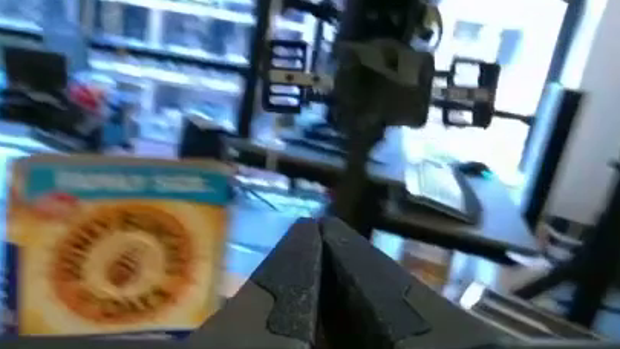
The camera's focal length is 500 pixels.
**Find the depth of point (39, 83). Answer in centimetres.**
209.2

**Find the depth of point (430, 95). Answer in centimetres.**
37.7

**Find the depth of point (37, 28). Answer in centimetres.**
323.2

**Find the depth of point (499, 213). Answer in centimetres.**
132.2

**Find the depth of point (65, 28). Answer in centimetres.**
325.9

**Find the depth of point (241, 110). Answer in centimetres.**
124.9

